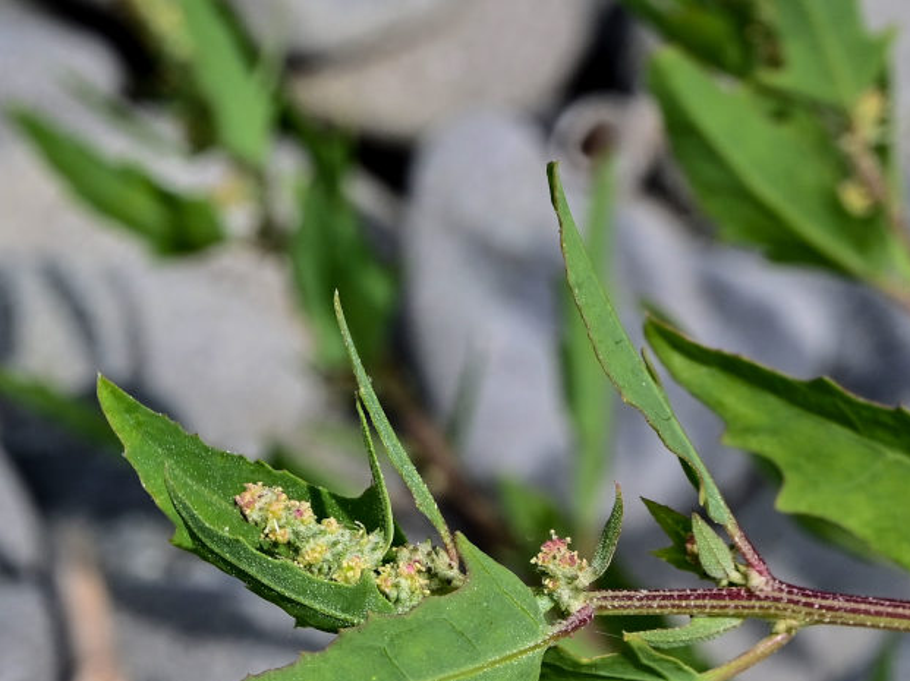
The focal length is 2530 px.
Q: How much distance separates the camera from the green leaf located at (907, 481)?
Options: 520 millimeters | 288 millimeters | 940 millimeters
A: 288 millimeters
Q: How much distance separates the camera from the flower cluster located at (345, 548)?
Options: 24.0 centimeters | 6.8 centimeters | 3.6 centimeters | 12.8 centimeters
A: 24.0 centimeters
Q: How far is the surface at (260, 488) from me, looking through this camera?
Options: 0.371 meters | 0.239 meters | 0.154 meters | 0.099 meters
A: 0.239 meters
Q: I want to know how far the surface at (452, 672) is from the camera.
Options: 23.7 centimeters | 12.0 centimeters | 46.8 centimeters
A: 23.7 centimeters
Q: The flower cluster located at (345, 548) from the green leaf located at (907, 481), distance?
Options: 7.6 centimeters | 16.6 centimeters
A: 7.6 centimeters
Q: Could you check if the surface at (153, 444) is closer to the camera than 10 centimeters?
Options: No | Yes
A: No
